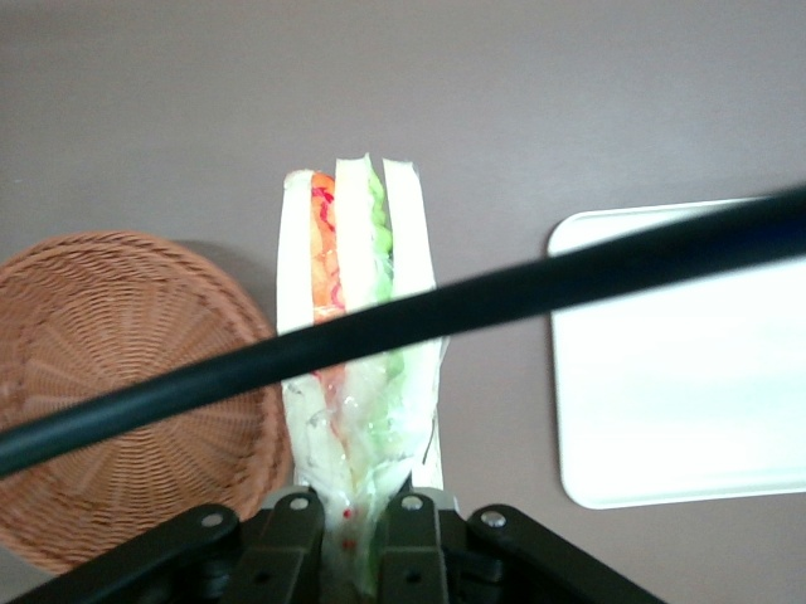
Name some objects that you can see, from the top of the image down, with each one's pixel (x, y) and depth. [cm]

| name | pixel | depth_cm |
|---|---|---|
| brown wicker basket | [83, 315] | 42.2 |
| white rectangular tray | [695, 389] | 43.5 |

